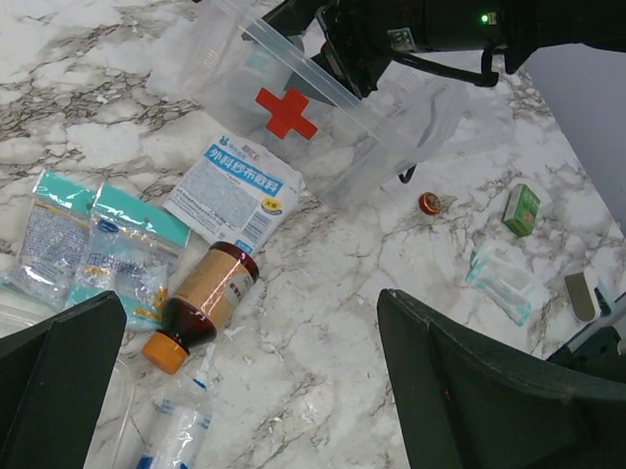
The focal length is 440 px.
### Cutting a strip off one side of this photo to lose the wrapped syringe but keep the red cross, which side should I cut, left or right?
left

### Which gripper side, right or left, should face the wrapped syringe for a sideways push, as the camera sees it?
left

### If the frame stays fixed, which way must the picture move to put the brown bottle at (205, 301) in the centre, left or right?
right

